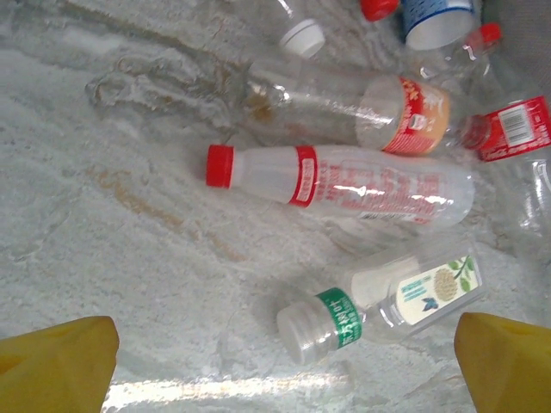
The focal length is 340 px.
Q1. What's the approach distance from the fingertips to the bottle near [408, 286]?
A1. 122 millimetres

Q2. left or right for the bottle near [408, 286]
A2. Right

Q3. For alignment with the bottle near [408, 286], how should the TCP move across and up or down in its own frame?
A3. Right by 88 millimetres / down by 81 millimetres

